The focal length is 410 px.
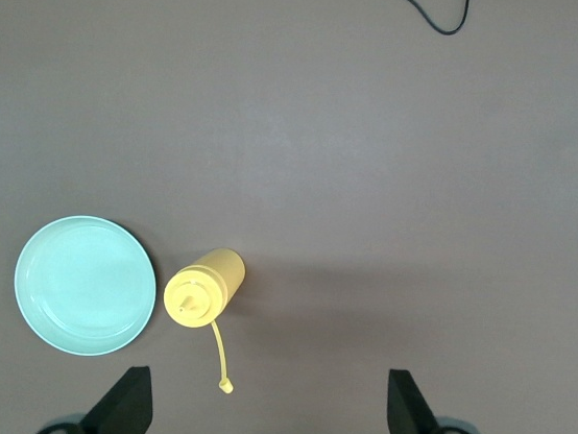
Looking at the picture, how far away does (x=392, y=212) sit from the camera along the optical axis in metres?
0.569

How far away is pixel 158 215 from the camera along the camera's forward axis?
581mm

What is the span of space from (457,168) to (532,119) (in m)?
0.124

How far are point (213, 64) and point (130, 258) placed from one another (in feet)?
0.969

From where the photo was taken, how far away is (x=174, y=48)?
1.871ft

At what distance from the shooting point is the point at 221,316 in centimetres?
58.3

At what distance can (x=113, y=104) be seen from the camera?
1.892 ft

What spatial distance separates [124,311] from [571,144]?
0.677m

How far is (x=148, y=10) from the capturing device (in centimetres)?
56.9

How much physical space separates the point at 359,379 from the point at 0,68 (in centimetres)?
67.5

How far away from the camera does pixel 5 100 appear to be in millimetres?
582

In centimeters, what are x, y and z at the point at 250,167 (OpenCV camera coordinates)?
(-5.3, -6.9, 57.3)

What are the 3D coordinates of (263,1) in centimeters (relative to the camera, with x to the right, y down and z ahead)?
(-3.5, -29.5, 56.4)

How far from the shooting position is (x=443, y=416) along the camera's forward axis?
0.575m

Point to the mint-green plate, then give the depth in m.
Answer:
(85, 286), 0.581 m
